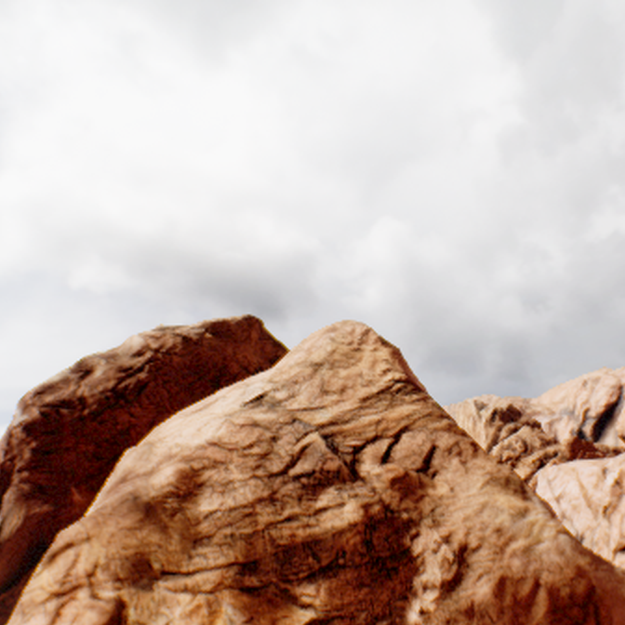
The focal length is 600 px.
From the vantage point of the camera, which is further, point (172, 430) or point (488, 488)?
point (172, 430)

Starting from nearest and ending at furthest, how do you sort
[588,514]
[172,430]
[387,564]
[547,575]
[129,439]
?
[547,575]
[387,564]
[172,430]
[129,439]
[588,514]

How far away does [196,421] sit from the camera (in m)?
32.7

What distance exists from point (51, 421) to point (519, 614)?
37.3m

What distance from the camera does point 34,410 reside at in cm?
4920

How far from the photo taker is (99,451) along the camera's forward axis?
158 feet

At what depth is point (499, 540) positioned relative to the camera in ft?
80.3

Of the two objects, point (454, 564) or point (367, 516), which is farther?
point (367, 516)

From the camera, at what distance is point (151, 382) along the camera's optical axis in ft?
169

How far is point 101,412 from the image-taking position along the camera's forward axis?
162 ft

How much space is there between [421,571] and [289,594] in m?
5.19

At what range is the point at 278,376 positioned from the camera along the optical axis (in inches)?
1424

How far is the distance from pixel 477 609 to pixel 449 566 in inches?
72.9

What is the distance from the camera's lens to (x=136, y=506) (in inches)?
1108

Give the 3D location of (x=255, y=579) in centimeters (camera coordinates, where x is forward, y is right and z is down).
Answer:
(2507, -192, 1039)

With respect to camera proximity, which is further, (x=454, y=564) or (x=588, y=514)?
(x=588, y=514)

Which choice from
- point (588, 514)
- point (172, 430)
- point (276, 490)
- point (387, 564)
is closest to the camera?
point (387, 564)

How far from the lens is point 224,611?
2427 centimetres

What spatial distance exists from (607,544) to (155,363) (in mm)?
40882

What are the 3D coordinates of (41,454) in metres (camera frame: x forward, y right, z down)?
(47.18, -18.32, 9.81)

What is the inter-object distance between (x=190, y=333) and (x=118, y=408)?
369 inches

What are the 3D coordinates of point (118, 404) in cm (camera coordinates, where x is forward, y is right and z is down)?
(4985, -1420, 687)

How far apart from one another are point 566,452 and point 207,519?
55437mm
